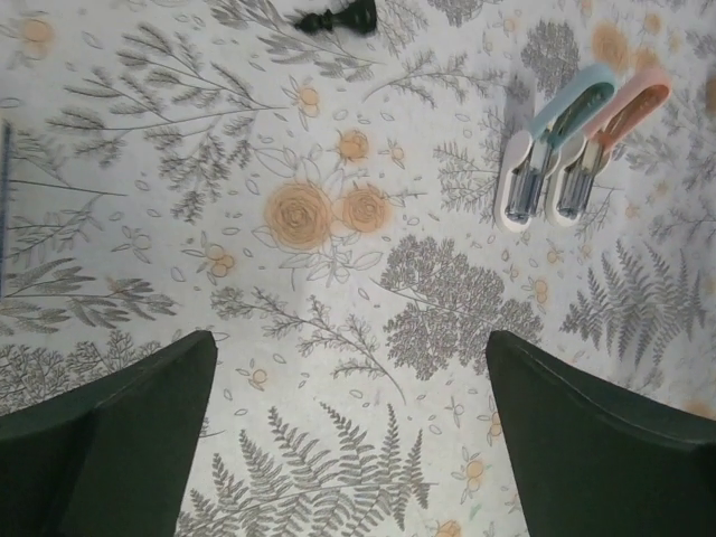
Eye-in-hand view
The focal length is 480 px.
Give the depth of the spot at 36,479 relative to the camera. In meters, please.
0.065 meters
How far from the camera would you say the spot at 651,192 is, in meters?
0.385 meters
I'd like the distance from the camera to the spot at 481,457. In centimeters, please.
31.4 centimeters
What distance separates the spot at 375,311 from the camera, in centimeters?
29.3 centimeters
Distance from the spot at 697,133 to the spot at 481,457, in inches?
13.1 inches
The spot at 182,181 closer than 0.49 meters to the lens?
Yep
